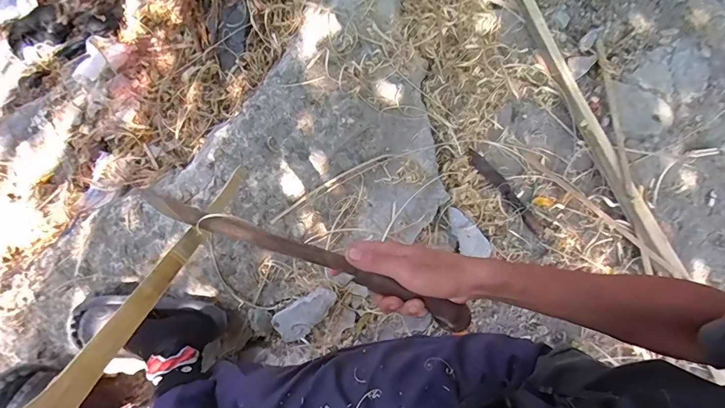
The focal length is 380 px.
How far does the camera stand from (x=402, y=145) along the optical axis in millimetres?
880

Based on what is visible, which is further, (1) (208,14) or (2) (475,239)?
(1) (208,14)

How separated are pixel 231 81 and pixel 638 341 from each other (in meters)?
1.02

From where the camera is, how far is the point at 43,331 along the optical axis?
0.81 metres

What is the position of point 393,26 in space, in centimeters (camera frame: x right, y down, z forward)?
(7.1, -40.3, 86.6)

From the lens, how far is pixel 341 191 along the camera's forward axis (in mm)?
851

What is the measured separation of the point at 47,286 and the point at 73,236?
0.373 feet

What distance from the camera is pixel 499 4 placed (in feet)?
3.33

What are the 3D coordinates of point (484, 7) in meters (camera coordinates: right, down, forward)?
(0.324, -0.523, 1.012)

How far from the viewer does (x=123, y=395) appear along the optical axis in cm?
84.7

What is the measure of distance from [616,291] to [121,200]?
943mm

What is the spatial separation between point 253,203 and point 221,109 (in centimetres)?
33.2

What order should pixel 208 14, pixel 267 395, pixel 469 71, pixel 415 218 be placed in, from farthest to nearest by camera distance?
pixel 208 14
pixel 469 71
pixel 415 218
pixel 267 395

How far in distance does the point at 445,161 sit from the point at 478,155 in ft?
0.26

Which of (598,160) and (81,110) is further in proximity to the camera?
(81,110)

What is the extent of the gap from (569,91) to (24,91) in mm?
1564

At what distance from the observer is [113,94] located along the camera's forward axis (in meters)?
1.07

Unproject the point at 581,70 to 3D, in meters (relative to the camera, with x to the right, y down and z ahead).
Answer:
(0.544, -0.330, 0.943)

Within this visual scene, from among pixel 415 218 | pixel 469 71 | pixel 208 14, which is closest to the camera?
pixel 415 218

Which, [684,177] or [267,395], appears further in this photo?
[684,177]

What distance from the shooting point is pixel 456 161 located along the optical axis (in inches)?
34.81

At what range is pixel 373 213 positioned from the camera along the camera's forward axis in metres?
0.84

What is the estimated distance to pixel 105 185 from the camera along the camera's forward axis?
3.172ft
